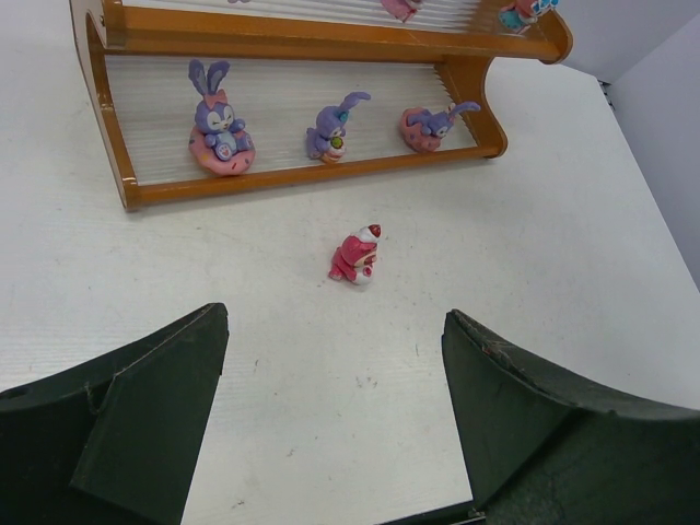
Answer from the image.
At what distance from the camera does the loose red-pink plastic figurine at (357, 256) appear? Answer: 40.1 centimeters
Along the camera's depth axis, how much farther is the surface at (661, 102) than the surface at (140, 432)? Answer: 76.7 centimeters
Checking: how far is the surface at (388, 303) from my camera right now? Answer: 44.8 centimeters
Depth to the surface at (240, 343), please. Answer: 36.8 centimeters
The surface at (330, 401) closer than the surface at (482, 125)? Reply YES or NO. Answer: YES
